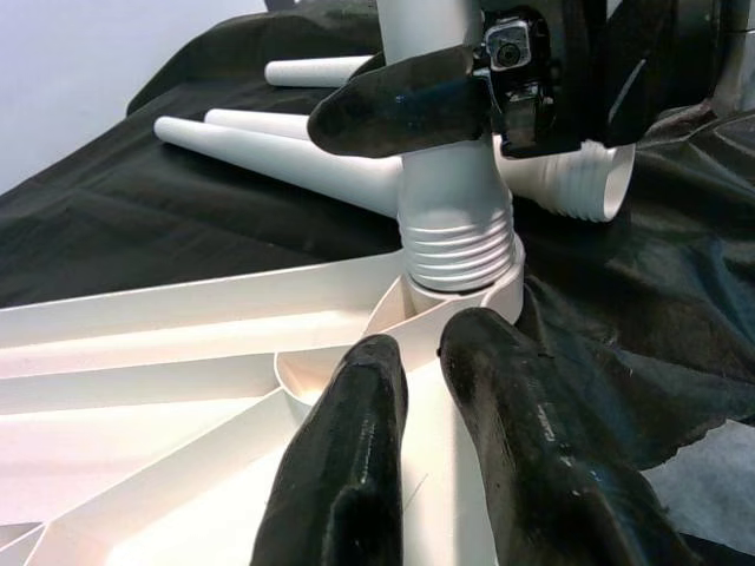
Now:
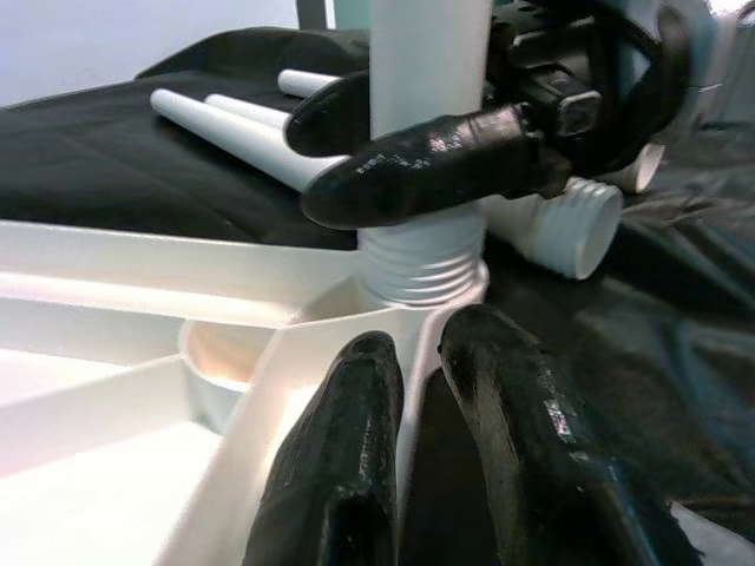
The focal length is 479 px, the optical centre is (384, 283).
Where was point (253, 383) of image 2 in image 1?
hidden
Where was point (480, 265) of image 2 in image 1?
[511, 248]
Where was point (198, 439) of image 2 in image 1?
hidden
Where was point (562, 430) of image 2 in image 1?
on the gripper
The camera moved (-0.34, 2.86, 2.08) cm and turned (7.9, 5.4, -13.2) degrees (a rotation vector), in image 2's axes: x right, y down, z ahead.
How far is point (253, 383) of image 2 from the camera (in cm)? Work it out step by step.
Same point in image 1: hidden, so can't triangulate
Depth ≈ 13.8 cm
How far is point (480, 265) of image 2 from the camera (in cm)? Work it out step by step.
Same point in image 1: (511, 248)
Lens distortion: small
Without the rotation = (511, 248) rotated by (-7.9, -5.4, 13.2) degrees = (461, 338)
Disparity in y = 338 − 265 = 73 px
Pixels from centre = 338 − 283 = 55 px
Depth = (focal length × move down − pixels from centre × move ahead) ÷ disparity = (479 × 2.86 − 55 × 2.08) ÷ 73 = (1369.94 − 114.4) ÷ 73 = 1255.54 ÷ 73 = 17.2 cm
